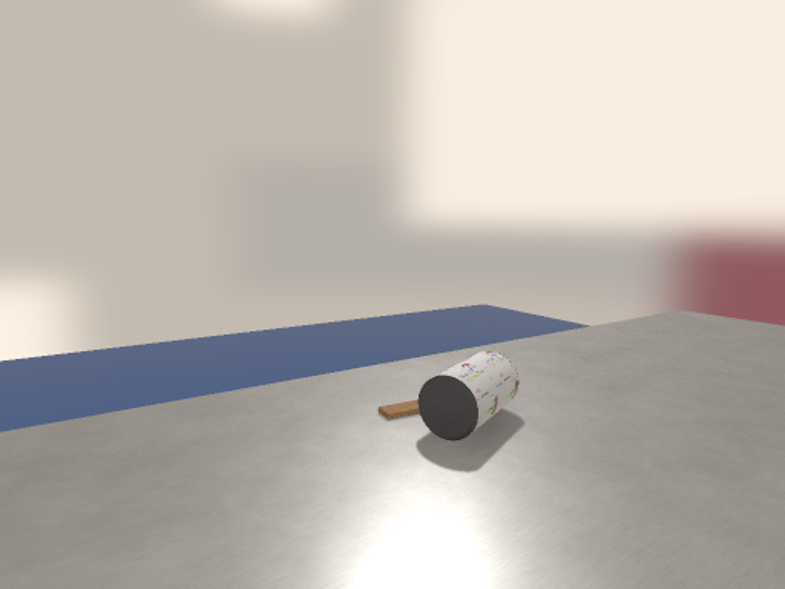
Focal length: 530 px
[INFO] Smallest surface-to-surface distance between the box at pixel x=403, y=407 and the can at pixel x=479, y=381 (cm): 2.5
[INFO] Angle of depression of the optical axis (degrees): 9
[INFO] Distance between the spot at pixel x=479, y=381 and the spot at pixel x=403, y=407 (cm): 10.7
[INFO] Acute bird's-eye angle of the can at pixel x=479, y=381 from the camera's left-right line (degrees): 57
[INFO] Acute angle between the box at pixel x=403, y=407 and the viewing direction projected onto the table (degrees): 61
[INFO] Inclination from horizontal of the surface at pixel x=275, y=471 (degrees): 0
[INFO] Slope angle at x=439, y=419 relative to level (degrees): 90
